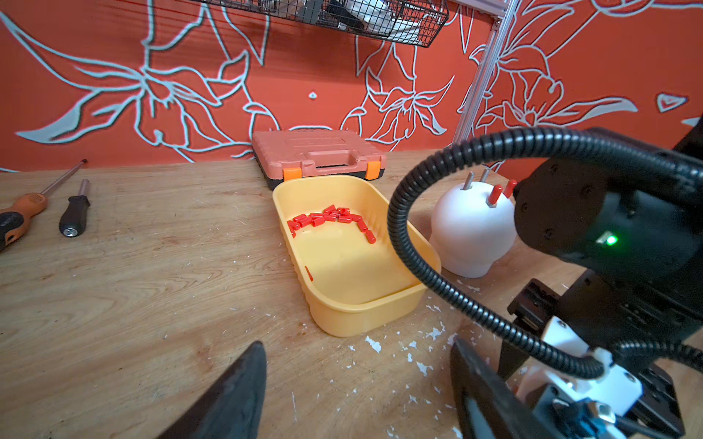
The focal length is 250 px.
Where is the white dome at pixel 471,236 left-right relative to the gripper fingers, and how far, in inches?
Right by 6.1 inches.
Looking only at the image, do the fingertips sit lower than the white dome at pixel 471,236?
Yes.
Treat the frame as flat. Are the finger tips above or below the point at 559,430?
Above.
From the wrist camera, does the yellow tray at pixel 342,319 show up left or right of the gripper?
Left.
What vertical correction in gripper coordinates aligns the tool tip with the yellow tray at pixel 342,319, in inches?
Down by 4.2 inches.
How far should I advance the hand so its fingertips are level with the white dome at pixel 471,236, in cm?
22.0 centimeters.
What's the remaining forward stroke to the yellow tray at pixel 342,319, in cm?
10.6 centimeters.
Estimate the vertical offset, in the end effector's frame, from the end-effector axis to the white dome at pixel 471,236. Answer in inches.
Down by 3.5 inches.
